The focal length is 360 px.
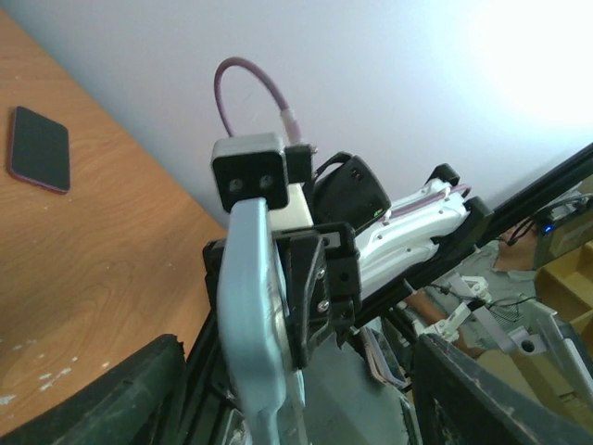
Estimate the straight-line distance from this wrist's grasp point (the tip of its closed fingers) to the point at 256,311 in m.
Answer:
0.020

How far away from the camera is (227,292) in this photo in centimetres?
8.8

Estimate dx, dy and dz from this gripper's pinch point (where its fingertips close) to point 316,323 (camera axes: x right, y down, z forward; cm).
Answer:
(1.2, 2.5, 12.4)

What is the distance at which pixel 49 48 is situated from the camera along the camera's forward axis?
2.326ft

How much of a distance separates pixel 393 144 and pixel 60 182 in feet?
1.888

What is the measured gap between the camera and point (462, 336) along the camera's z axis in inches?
55.12

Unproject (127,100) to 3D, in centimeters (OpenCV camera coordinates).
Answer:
(-33.8, -25.0, 73.2)

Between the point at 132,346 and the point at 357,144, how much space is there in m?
0.537

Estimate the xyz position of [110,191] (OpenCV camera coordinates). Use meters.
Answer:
(-0.283, -0.050, 0.557)

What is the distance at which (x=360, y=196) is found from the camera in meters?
0.304

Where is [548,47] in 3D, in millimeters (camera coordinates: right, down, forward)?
(454, -314, 639)

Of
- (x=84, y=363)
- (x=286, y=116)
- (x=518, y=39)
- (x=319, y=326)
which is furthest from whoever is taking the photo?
(x=518, y=39)

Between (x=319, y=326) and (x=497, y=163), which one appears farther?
(x=497, y=163)

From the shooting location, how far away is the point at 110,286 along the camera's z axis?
44.3 cm

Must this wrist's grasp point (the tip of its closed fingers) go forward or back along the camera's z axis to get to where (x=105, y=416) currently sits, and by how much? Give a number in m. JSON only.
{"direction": "back", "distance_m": 0.034}

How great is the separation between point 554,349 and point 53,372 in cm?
75.3

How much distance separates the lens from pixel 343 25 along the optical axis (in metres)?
0.656

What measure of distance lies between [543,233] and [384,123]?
1.110 ft

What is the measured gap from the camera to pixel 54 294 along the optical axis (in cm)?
37.9

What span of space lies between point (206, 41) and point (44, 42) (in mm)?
325

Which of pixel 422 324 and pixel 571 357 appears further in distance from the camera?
pixel 422 324

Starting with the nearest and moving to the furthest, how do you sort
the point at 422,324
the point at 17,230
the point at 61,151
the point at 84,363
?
the point at 84,363 < the point at 17,230 < the point at 61,151 < the point at 422,324

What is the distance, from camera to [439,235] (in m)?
0.456

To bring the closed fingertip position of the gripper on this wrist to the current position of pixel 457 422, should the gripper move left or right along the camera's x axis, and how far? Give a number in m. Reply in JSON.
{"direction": "right", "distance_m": 0.023}

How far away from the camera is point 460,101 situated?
0.684m

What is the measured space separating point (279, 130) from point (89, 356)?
0.520 meters
